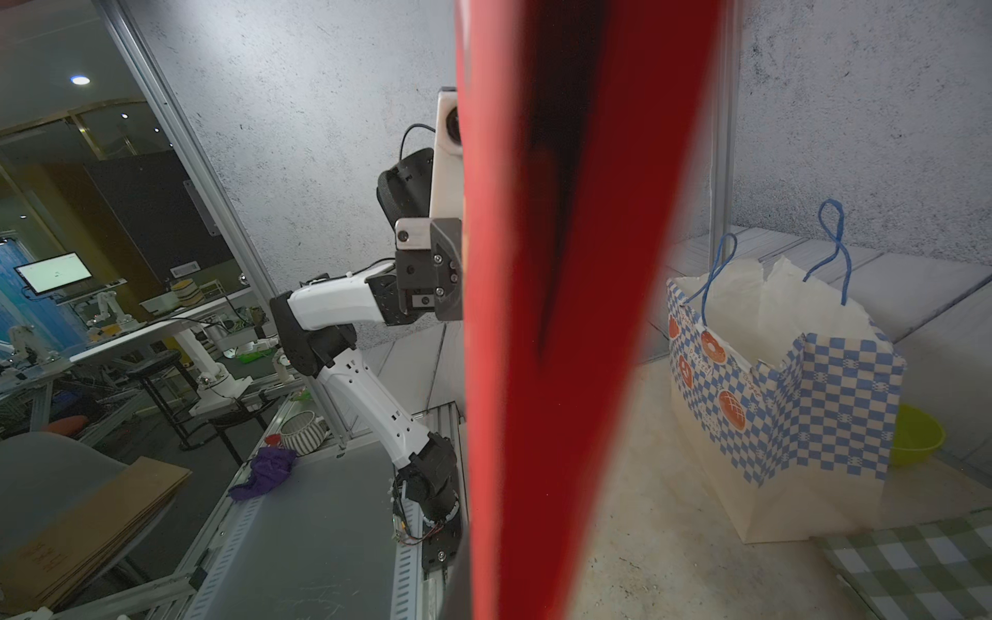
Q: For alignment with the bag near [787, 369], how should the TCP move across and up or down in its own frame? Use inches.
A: right 11.9, then down 4.1
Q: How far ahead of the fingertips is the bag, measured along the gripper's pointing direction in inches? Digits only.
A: 9.5
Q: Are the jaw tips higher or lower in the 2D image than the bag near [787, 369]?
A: lower
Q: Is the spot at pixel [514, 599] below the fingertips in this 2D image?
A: yes
